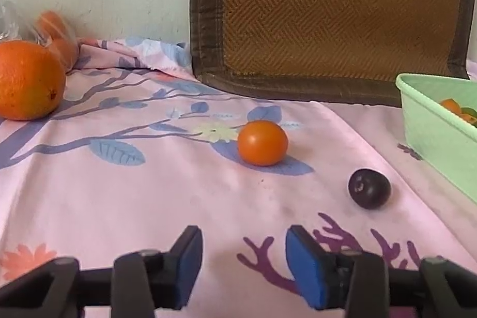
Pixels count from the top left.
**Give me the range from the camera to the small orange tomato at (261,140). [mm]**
245 mm

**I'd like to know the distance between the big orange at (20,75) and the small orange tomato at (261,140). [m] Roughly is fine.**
0.18 m

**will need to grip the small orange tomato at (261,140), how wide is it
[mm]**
33 mm

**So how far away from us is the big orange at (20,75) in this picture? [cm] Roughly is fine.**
24 cm

